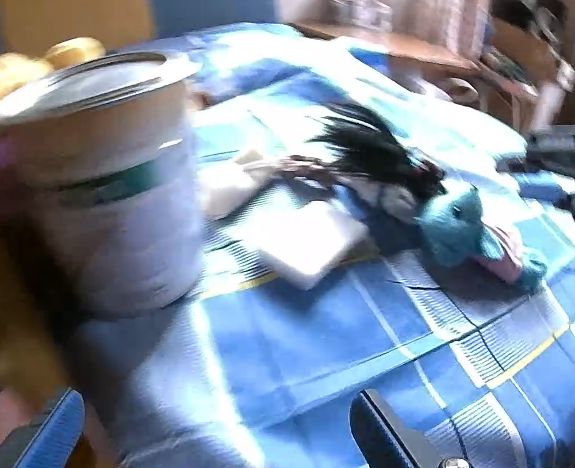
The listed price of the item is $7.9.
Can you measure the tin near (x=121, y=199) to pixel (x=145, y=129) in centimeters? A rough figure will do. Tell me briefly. 4 cm
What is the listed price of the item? The listed price of the item is $7.9.
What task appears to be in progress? A gripper appears to be approaching objects on a cloth-covered surface, possibly to pick one up.
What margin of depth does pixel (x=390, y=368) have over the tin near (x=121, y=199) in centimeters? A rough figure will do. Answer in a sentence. Pixel (x=390, y=368) is 5 cm farther back.
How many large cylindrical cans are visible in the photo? One can
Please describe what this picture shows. The picture shows a large can, a small white object, a teal item and a dark feathery item on a blue patterned cloth, with parts of a gripper visible at the bottom edge.
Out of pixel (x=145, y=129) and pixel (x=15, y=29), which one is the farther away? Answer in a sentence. Pixel (x=15, y=29) is further away.
